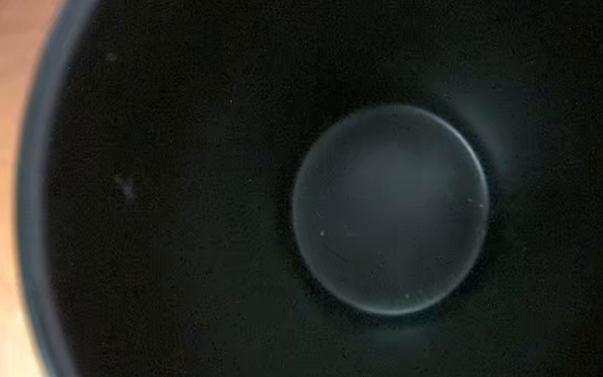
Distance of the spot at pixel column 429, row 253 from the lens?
It's 14.0 cm away.
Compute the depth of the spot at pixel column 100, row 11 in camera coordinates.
6.6 cm from the camera.
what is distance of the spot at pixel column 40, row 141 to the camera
Somewhere near 6.5 cm.
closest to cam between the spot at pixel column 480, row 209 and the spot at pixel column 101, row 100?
Going with the spot at pixel column 101, row 100.
